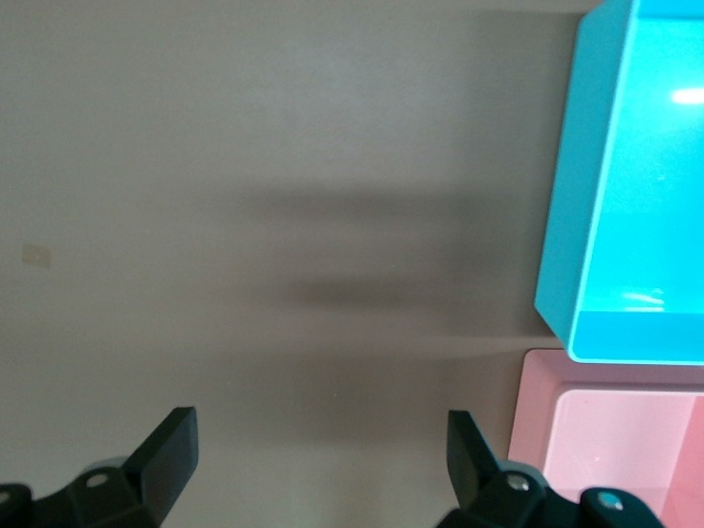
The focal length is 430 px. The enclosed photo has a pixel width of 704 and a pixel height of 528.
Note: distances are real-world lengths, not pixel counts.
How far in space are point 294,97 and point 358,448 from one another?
0.416 meters

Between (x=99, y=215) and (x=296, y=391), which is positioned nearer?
(x=99, y=215)

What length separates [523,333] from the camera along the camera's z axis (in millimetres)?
494

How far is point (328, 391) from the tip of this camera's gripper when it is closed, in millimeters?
358

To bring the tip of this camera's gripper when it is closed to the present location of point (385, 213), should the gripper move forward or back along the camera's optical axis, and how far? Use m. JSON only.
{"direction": "forward", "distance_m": 0.288}

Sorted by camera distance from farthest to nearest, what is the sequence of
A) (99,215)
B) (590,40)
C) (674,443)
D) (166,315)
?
1. (674,443)
2. (166,315)
3. (99,215)
4. (590,40)

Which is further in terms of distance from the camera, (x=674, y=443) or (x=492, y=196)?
(x=674, y=443)

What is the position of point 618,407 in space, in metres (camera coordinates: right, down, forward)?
(0.327, 0.176, 0.522)

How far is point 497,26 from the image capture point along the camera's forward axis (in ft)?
1.327

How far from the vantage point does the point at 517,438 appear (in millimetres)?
509

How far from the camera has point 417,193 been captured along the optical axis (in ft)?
1.466

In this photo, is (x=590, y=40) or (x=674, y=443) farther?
(x=674, y=443)

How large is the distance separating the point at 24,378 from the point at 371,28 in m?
0.553

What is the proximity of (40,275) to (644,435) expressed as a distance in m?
0.745

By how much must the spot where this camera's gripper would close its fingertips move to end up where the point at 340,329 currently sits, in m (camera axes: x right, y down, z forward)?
(-0.006, 0.013, 0.324)

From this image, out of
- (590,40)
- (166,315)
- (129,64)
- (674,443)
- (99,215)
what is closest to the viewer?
(590,40)

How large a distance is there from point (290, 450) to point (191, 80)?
1.433 feet

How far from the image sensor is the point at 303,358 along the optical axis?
0.497 meters

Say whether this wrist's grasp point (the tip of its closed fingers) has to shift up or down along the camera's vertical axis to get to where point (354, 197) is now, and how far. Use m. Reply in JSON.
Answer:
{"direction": "up", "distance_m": 0.131}

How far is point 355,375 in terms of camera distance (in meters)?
0.505

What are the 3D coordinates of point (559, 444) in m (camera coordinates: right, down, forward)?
(0.259, 0.227, 0.535)

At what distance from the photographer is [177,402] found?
51.1cm

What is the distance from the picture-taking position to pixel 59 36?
1.314 feet

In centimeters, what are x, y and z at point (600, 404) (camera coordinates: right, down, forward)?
(30.2, 17.1, 52.0)

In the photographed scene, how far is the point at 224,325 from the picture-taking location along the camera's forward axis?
484 millimetres

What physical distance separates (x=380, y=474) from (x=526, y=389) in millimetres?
214

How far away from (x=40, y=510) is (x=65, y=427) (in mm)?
522
